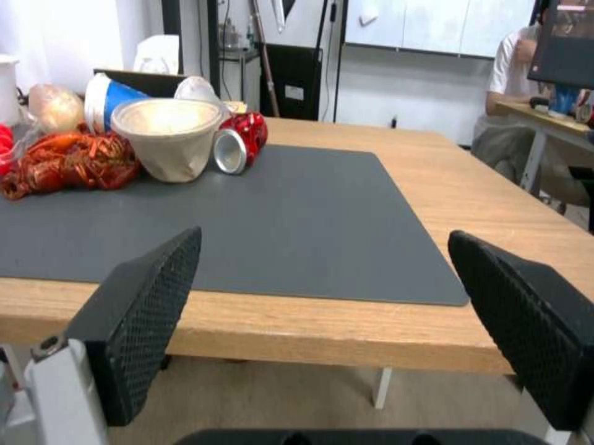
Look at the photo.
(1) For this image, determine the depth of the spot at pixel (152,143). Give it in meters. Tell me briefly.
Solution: Estimated at 0.361 m.
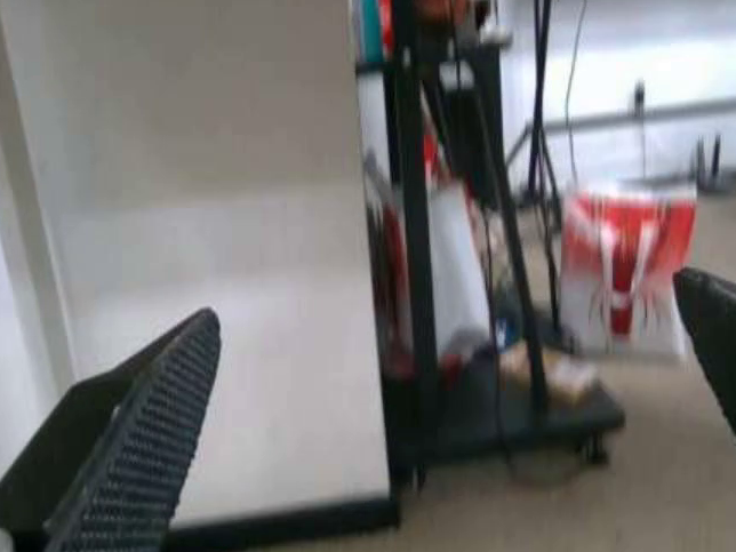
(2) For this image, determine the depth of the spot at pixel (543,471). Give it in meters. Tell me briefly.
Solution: Estimated at 0.980 m.
